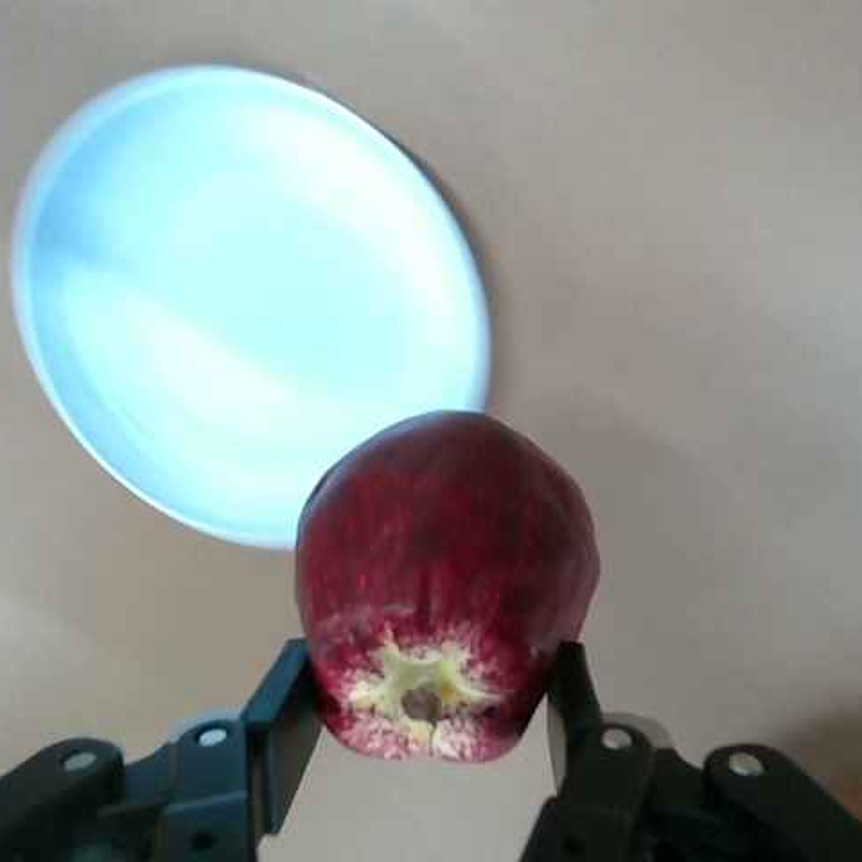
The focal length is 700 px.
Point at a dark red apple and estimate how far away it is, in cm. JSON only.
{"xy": [448, 555], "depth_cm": 12.7}
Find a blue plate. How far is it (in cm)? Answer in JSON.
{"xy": [248, 288], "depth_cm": 30.0}
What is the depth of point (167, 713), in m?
0.41
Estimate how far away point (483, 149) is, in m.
0.27
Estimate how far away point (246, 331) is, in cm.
30.7
